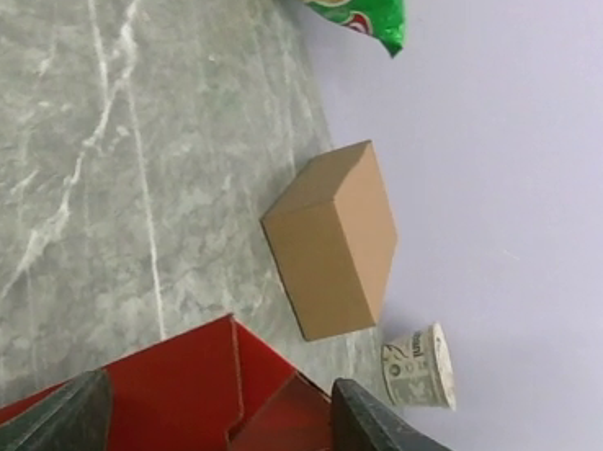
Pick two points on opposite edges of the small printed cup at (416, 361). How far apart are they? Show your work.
Actual size ≈ 7.3 cm
Edge pixels: (413, 332), (421, 406)
Size in the image = √((421 − 413)² + (406 − 332)²) = 74 px
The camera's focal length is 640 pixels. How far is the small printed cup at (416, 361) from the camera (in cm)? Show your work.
Distance from the camera = focal length × actual size / size in the image = 640 × 7.3 / 74 = 63.1 cm
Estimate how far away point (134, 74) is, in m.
0.308
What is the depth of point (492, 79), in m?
0.620
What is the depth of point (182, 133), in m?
0.341
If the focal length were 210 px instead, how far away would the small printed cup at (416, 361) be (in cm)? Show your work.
Distance from the camera = focal length × actual size / size in the image = 210 × 7.3 / 74 = 20.7 cm
